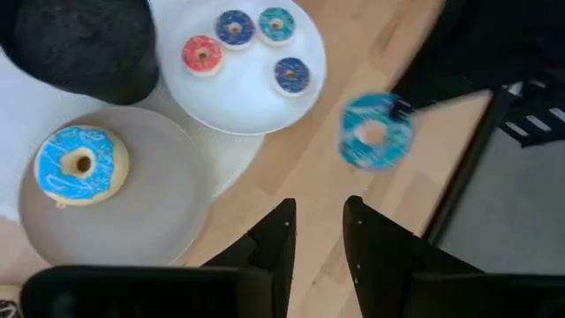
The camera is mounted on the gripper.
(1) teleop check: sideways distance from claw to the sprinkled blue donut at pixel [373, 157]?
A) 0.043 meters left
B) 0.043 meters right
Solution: B
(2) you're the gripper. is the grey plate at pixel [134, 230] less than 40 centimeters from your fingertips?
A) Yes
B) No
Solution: A
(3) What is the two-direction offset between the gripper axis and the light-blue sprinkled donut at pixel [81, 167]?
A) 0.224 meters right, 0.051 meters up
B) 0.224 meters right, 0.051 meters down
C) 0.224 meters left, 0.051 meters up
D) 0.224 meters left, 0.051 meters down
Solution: D
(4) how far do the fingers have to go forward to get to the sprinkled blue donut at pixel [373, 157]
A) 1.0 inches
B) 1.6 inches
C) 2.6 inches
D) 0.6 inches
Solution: C
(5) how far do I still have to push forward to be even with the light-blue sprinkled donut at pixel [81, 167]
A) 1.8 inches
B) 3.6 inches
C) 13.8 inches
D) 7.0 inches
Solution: D
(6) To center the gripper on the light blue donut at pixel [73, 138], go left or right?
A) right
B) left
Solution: B
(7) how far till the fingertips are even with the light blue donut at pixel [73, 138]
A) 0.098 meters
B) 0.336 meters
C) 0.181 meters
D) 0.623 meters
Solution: C
